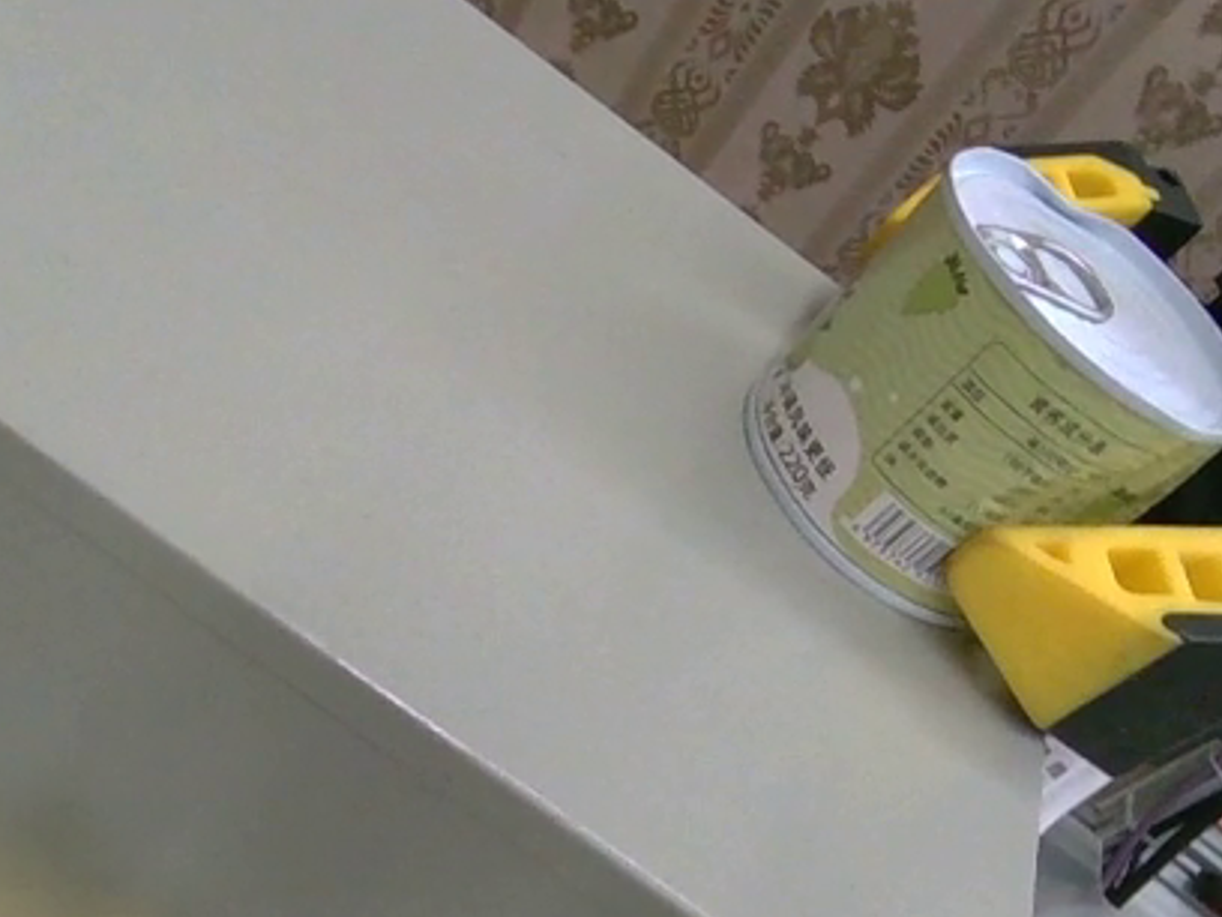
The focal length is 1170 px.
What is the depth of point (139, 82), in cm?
22.4
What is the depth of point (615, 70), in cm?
68.4
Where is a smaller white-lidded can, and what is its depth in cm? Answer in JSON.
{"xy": [1013, 370], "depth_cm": 20.2}
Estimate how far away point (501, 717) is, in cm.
17.6
